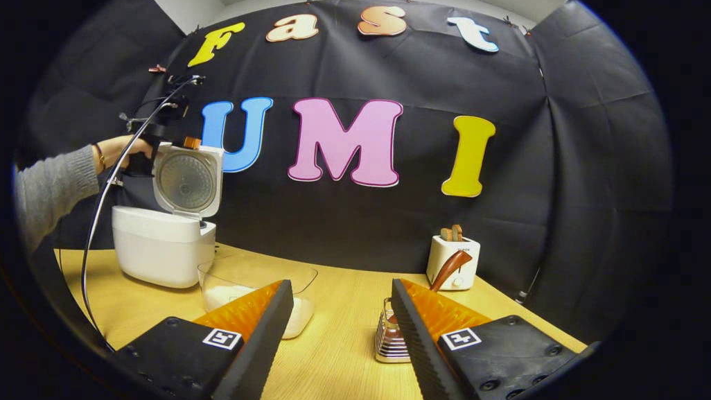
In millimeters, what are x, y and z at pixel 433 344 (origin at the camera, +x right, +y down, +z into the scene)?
(33, 68, 70)

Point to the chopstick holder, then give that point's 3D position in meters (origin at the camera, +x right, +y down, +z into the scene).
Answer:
(392, 346), at (0.053, 0.223, 0.236)

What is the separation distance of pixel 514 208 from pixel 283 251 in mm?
847

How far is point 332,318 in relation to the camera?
1.315 feet

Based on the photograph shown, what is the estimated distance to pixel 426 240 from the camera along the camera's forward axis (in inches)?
28.10

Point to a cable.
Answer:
(98, 209)

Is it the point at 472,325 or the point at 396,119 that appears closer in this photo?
the point at 472,325

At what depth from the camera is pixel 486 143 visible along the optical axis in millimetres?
639

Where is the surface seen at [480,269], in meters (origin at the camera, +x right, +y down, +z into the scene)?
(0.446, 0.284, 0.669)

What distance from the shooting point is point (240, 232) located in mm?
752

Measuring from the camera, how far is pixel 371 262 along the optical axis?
744mm

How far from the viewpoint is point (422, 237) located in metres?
0.71

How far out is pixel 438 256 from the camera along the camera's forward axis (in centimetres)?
59.0

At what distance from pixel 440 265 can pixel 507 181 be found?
0.41 metres

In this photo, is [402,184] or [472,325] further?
[402,184]

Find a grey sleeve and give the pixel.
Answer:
(48, 191)

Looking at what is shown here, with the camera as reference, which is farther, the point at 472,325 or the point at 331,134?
the point at 331,134

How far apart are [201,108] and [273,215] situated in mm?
574

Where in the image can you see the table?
(337, 360)

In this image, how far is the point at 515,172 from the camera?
633mm

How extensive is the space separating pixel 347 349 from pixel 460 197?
23.40 inches
